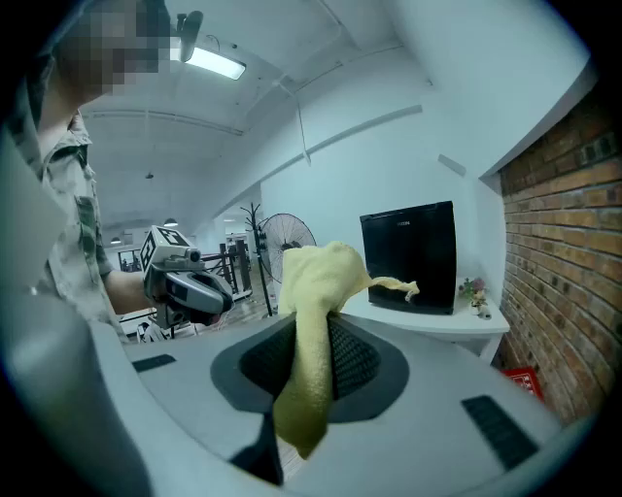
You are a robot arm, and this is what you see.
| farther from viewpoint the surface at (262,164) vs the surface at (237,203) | surface at (237,203) |
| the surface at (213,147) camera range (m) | 2.66 |
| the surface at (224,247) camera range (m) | 3.56 |
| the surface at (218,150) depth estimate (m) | 2.87 |
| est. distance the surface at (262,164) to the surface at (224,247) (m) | 2.55 |
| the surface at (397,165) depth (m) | 1.05 |
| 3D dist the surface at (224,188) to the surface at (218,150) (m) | 1.05 |
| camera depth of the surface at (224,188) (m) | 2.99 |
